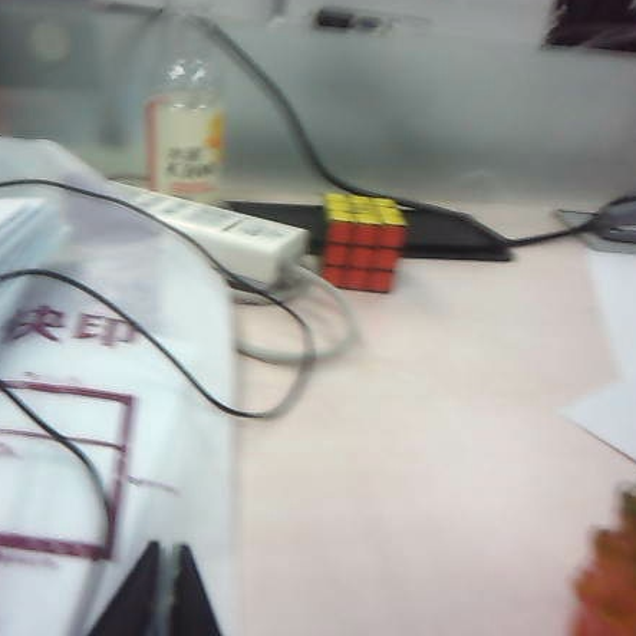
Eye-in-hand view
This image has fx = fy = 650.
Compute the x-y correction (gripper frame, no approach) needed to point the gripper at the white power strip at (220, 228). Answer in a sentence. Go 0.3 cm to the left and 11.2 cm down.
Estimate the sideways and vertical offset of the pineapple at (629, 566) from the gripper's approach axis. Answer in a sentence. The sideways and vertical offset from the gripper's axis to the pineapple at (629, 566) is 13.5 cm to the right and 9.8 cm down.
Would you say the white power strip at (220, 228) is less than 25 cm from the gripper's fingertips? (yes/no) no
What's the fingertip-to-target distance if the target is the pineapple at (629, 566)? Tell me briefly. Estimated at 18.3 cm.
